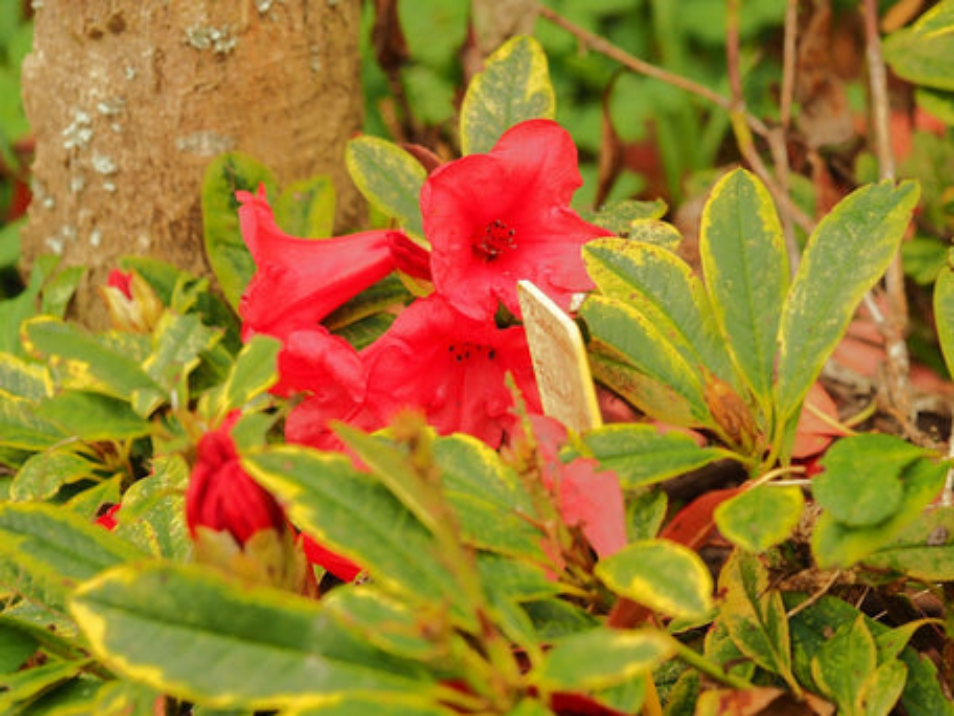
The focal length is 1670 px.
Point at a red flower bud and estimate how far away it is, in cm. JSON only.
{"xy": [229, 490], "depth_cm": 43.1}
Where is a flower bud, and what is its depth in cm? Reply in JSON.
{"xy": [239, 518], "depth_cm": 43.4}
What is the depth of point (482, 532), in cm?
43.6
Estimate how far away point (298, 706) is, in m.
0.384
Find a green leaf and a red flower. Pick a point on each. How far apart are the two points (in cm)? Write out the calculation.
Green leaf: at (226, 639), depth ≈ 38.6 cm
Red flower: at (509, 222), depth ≈ 56.2 cm
Gap in the image plane ≈ 13.1 cm
Depth gap = 56.2 − 38.6 = 17.6 cm
Distance = √(gap in the image plane² + depth gap²) = √(13.1² + 17.6²) = 21.9 cm
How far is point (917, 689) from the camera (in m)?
0.465
